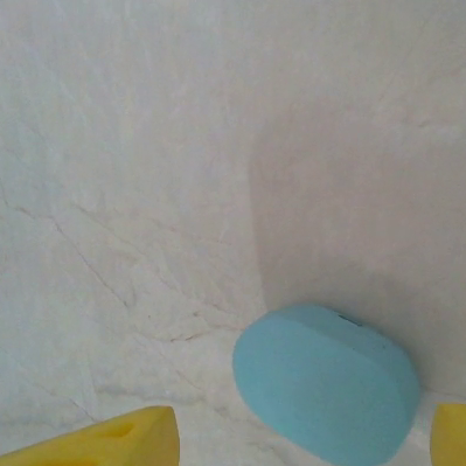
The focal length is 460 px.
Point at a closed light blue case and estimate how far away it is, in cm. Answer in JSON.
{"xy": [325, 383], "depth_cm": 13.5}
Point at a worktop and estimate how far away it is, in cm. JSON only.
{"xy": [104, 150], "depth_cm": 19.7}
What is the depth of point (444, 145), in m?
0.136
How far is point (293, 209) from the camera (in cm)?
16.1
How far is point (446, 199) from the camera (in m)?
0.138
